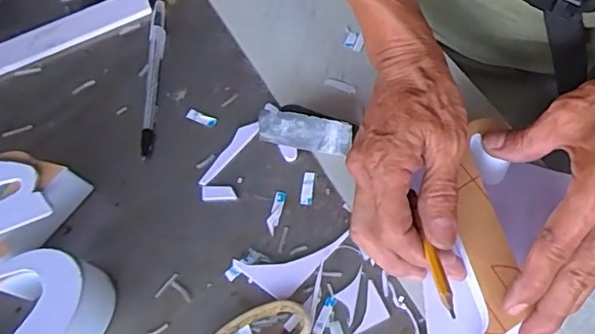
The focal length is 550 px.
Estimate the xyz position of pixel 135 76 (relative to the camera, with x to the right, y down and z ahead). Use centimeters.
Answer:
(-13.0, -7.7, 48.9)

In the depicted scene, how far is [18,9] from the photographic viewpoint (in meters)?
0.544

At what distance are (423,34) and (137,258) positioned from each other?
0.256 meters

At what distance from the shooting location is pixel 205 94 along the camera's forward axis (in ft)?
1.557

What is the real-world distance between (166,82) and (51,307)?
19.4 centimetres

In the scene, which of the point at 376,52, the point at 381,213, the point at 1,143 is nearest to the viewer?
the point at 381,213

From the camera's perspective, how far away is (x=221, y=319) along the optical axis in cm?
39.5

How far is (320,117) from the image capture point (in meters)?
0.410

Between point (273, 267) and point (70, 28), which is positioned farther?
point (70, 28)

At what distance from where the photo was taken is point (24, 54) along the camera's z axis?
20.34 inches

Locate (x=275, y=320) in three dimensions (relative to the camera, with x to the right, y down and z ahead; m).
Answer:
(-0.012, 0.102, 0.389)

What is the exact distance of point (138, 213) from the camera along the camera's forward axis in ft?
1.451

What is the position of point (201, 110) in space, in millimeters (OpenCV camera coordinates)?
(-74, -47, 467)

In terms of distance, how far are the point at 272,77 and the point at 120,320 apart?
0.683 ft

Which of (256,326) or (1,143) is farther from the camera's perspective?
(1,143)

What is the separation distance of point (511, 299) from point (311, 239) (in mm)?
152

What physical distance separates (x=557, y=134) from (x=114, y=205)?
0.324m

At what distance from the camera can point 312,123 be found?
0.414 meters

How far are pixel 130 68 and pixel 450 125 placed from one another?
29.3 cm

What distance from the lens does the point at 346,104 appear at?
43.8cm

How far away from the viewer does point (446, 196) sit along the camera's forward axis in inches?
12.62

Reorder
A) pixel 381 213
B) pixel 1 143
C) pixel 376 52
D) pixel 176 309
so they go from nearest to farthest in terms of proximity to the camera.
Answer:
pixel 381 213, pixel 376 52, pixel 176 309, pixel 1 143
